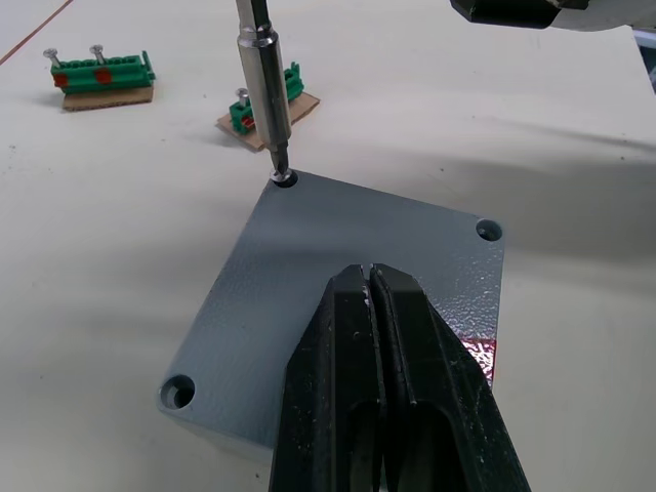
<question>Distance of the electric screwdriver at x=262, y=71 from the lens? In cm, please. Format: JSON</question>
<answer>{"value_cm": 9.2}</answer>
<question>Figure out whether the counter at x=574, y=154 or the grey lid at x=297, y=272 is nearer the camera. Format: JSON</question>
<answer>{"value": "grey lid"}</answer>
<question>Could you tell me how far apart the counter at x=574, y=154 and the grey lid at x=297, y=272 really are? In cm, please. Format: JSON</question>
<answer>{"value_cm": 19.5}</answer>
